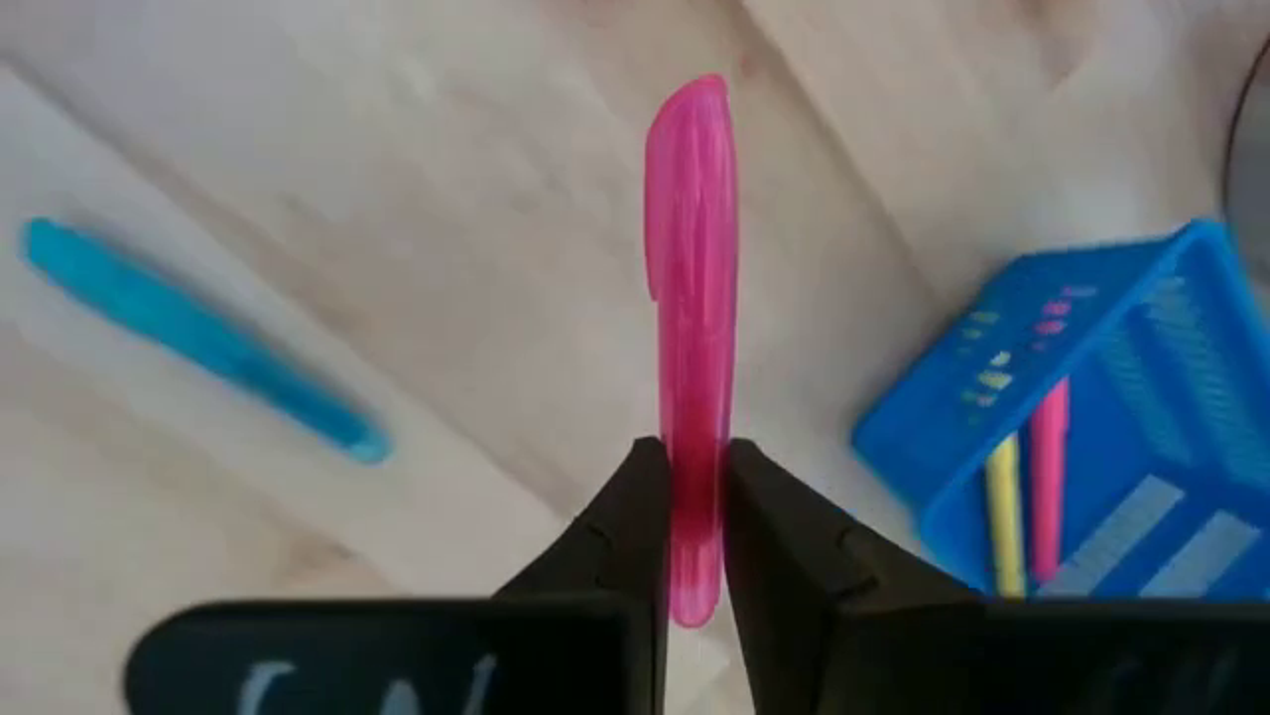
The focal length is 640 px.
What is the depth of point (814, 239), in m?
0.20
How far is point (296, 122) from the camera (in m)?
0.15
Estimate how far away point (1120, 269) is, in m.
0.17
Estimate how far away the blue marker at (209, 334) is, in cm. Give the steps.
True span ≈ 1.2 cm
Edge pixels: (194, 361), (220, 316)
Span in the image = √((220 − 194)² + (361 − 316)²) = 52 px
Distance = focal length × true span ÷ span in the image = 640 × 1.2 ÷ 52 = 14.8 cm
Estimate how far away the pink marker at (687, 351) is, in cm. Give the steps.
True span ≈ 1.2 cm
Edge pixels: (659, 351), (735, 351)
Span in the image = 735 − 659 = 76 px
Distance = focal length × true span ÷ span in the image = 640 × 1.2 ÷ 76 = 10.1 cm
